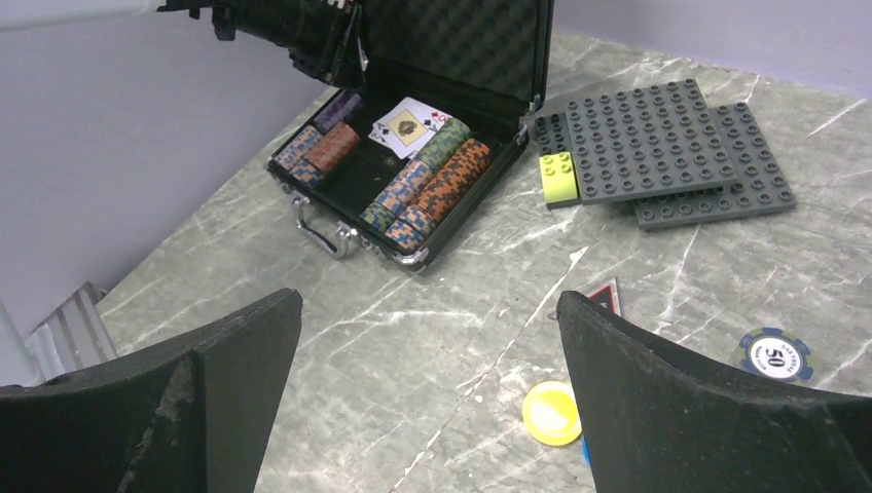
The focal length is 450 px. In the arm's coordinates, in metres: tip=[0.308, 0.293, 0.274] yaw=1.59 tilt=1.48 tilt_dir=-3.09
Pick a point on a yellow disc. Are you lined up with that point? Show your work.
Yellow disc: pixel (552, 423)
Spot straight below the gripper: (541, 446)
Error right in the image: about 0.011 m
Error up in the image: about 0.016 m
Image right, in the arm's axes = (cos(yaw), sin(yaw)) = (cos(1.59), sin(1.59)) = (-0.019, 1.000)
Image up, in the arm's axes = (-sin(yaw), cos(yaw)) = (-1.000, -0.019)
Move = error right * image right + error up * image up = 0.011 * (-0.019, 1.000) + 0.016 * (-1.000, -0.019) = (-0.016, 0.011) m
New position = tip + move = (0.308, 0.293) + (-0.016, 0.011) = (0.292, 0.304) m
Distance to move = sqrt((-0.016)^2 + 0.011^2) = 0.019 m
Lined up (within 0.02 m)? 0.019 < 0.02, so yes
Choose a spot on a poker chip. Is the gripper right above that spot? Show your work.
Poker chip: pixel (773, 354)
Spot straight below the gripper: (541, 446)
Error right in the image: about 0.161 m
Error up in the image: about 0.034 m
Image right, in the arm's axes = (cos(yaw), sin(yaw)) = (cos(1.59), sin(1.59)) = (-0.019, 1.000)
Image up, in the arm's axes = (-sin(yaw), cos(yaw)) = (-1.000, -0.019)
Move = error right * image right + error up * image up = 0.161 * (-0.019, 1.000) + 0.034 * (-1.000, -0.019) = (-0.037, 0.160) m
New position = tip + move = (0.308, 0.293) + (-0.037, 0.160) = (0.271, 0.453) m
Distance to move = sqrt((-0.037)^2 + 0.160^2) = 0.164 m
Lined up (within 0.02 m)? 0.164 >= 0.02, so no
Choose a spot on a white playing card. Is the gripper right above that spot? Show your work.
White playing card: pixel (407, 127)
Spot straight below the gripper: (541, 446)
Error right in the image: about -0.118 m
Error up in the image: about 0.370 m
Image right, in the arm's axes = (cos(yaw), sin(yaw)) = (cos(1.59), sin(1.59)) = (-0.019, 1.000)
Image up, in the arm's axes = (-sin(yaw), cos(yaw)) = (-1.000, -0.019)
Move = error right * image right + error up * image up = -0.118 * (-0.019, 1.000) + 0.370 * (-1.000, -0.019) = (-0.368, -0.125) m
New position = tip + move = (0.308, 0.293) + (-0.368, -0.125) = (-0.060, 0.168) m
Distance to move = sqrt((-0.368)^2 + (-0.125)^2) = 0.389 m
Lined up (within 0.02 m)? 0.389 >= 0.02, so no
